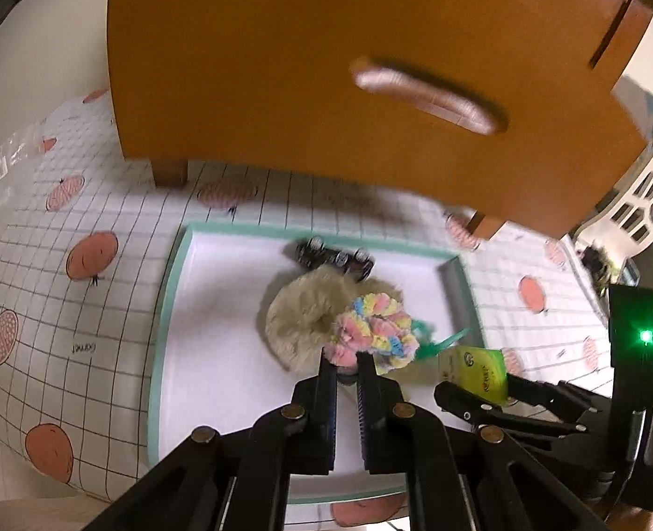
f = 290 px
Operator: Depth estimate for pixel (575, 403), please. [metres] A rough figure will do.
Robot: About 0.13 m
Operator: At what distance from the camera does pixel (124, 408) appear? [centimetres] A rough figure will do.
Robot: About 17 cm
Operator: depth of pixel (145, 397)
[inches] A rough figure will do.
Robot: About 7 in
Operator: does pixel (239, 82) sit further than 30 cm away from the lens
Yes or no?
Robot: No
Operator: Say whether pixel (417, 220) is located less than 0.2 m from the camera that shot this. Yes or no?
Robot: No
